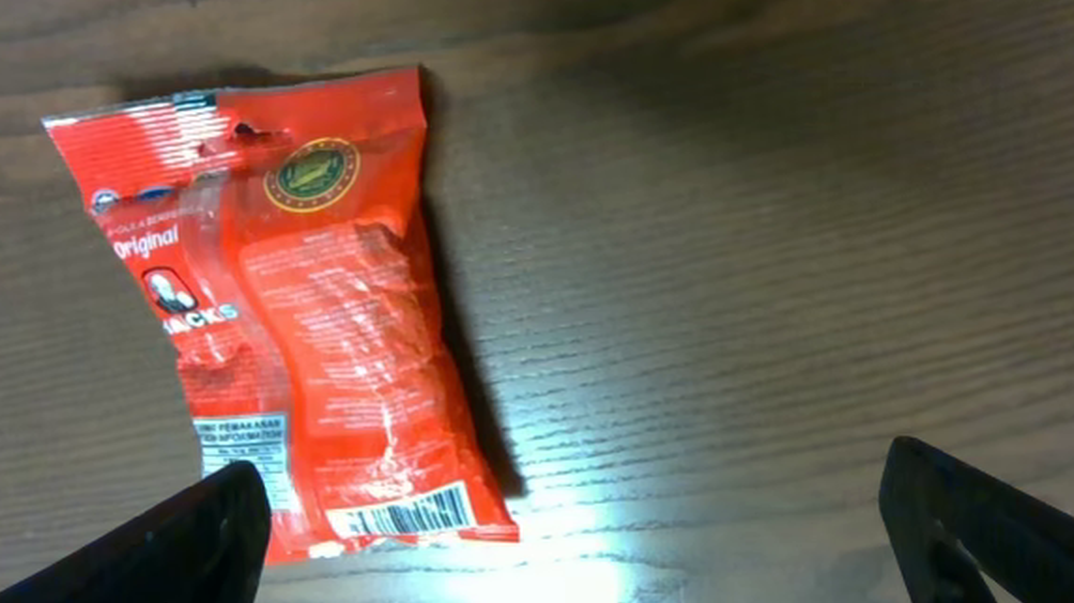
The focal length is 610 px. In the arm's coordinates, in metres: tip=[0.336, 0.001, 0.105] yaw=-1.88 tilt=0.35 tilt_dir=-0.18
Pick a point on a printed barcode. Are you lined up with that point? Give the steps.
Printed barcode: pixel (434, 511)
Going straight down, the gripper lands at: (576, 354)
Offset right in the image ≈ -0.044 m
Offset up in the image ≈ -0.047 m
Image right, in the arm's axes = (cos(yaw), sin(yaw)) = (cos(-1.88), sin(-1.88)) = (-0.304, -0.953)
Image up, in the arm's axes = (-sin(yaw), cos(yaw)) = (0.953, -0.304)
Move = offset right × image right + offset up × image up = -0.044 × (-0.304, -0.953) + (-0.047) × (0.953, -0.304) = (-0.031, 0.056) m
New position = tip + move = (0.336, 0.001) + (-0.031, 0.056) = (0.305, 0.057) m
Length of the move = √((-0.031)² + 0.056²) = 0.064 m
Lined up (within 0.02 m)? 0.064 ≥ 0.02, so no
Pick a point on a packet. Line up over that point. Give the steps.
Packet: pixel (250, 186)
Going straight down, the gripper lands at: (576, 354)
Offset right in the image ≈ -0.097 m
Offset up in the image ≈ 0.055 m
Image right, in the arm's axes = (cos(yaw), sin(yaw)) = (cos(-1.88), sin(-1.88)) = (-0.304, -0.953)
Image up, in the arm's axes = (-sin(yaw), cos(yaw)) = (0.953, -0.304)
Move = offset right × image right + offset up × image up = -0.097 × (-0.304, -0.953) + 0.055 × (0.953, -0.304) = (0.082, 0.076) m
New position = tip + move = (0.336, 0.001) + (0.082, 0.076) = (0.418, 0.077) m
Length of the move = √(0.082² + 0.076²) = 0.112 m
Lined up to begin with (within 0.02 m)? 0.112 ≥ 0.02, so no
